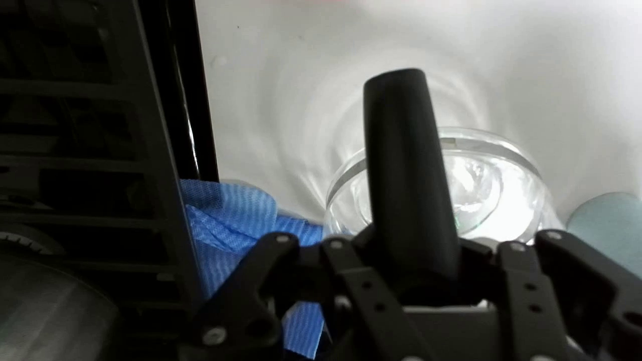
Estimate depth: the point at (583, 148). In metres, please. No need to be exact.

The camera is separated from the point at (583, 148) by 0.26 meters.

How far does the camera sit from the point at (257, 177), in metres? No need to be exact.

Along the camera's viewing axis, the point at (257, 177) is 0.28 meters out.

Which object has the greater depth, the point at (4, 268) or the point at (617, 289)?

Comparing the point at (4, 268) with the point at (617, 289), the object at greater depth is the point at (4, 268).

Between the point at (554, 315) and the point at (568, 121), what's closest to the camera?

Between the point at (568, 121) and the point at (554, 315), the nearer to the camera turns out to be the point at (554, 315).

camera to the point at (613, 253) distance pls
In metres, please. No need to be exact.

The distance between the lens and the point at (613, 253) is 0.26 meters.

